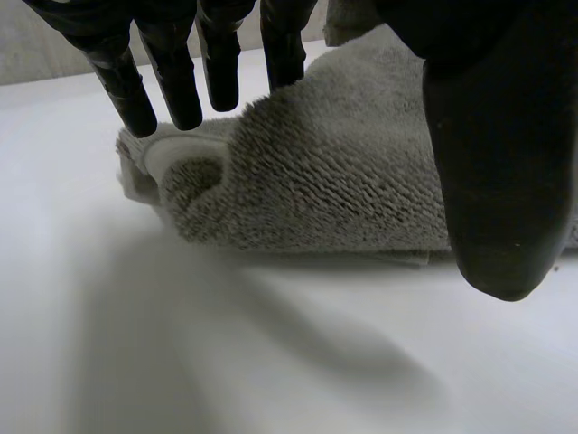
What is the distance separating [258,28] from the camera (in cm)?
73.9

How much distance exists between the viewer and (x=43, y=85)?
534mm

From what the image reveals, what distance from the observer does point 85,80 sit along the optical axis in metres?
0.557

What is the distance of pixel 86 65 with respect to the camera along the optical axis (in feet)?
1.898

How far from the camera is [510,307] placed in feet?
0.751

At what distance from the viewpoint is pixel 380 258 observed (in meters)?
0.258

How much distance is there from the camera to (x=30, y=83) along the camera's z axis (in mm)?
536
